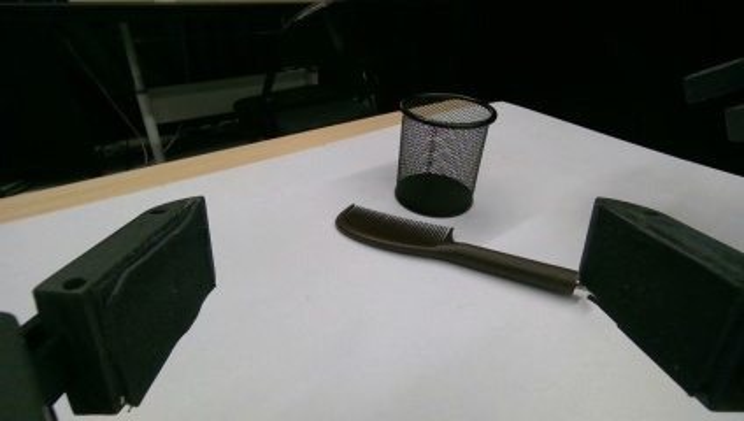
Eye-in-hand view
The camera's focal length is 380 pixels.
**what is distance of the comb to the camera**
34.4cm

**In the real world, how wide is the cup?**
7.5cm

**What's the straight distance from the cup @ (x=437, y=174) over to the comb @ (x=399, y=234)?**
6.7cm

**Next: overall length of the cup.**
12.8cm

